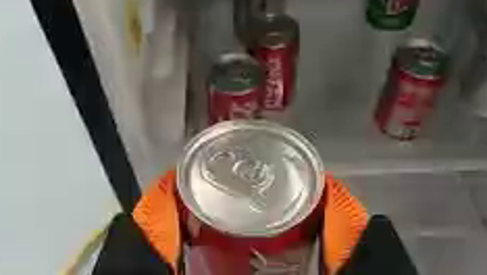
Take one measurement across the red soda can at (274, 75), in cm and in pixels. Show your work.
Actual size ≈ 10.3 cm
Endpoints: (274, 15), (274, 109)
Size in pixels = 109 − 15 = 94 px
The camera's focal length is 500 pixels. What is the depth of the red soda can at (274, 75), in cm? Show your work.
Depth = focal length × actual size / size in pixels = 500 × 10.3 / 94 = 54.8 cm
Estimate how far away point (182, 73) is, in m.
0.472
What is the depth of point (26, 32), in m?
1.230
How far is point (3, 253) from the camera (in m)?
0.872
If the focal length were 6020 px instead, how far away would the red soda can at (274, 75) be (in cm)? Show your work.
Depth = focal length × actual size / size in pixels = 6020 × 10.3 / 94 = 659.6 cm
